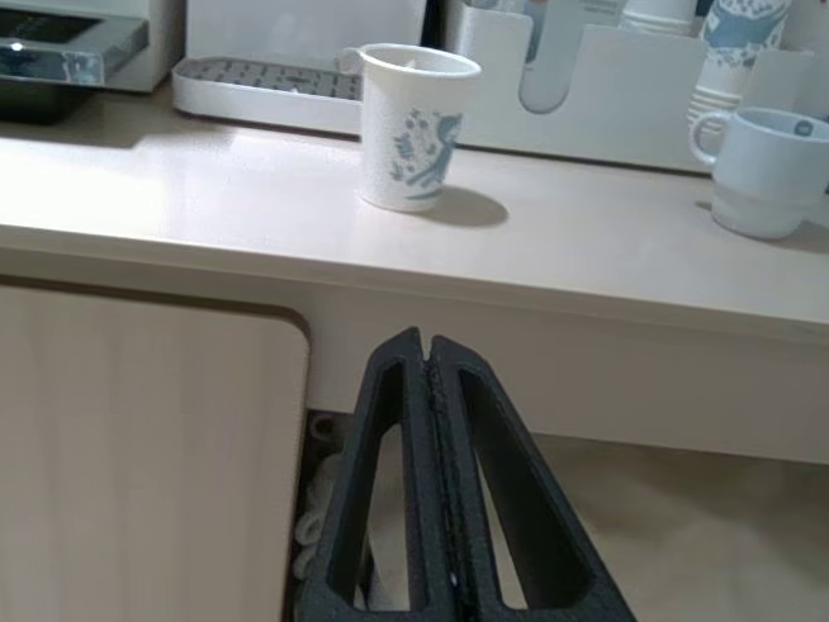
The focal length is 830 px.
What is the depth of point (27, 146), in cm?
54.8
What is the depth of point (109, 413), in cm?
50.9
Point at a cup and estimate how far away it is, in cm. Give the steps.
Position in the image: (773, 166)
Edge pixels: (694, 153), (825, 188)
Size in pixels = √((825 - 694)² + (188 - 153)²) = 136 px
Physical size ≈ 9.1 cm
Distance = focal length × physical size / size in pixels = 830 × 9.1 / 136 = 55.5 cm
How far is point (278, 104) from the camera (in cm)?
63.6
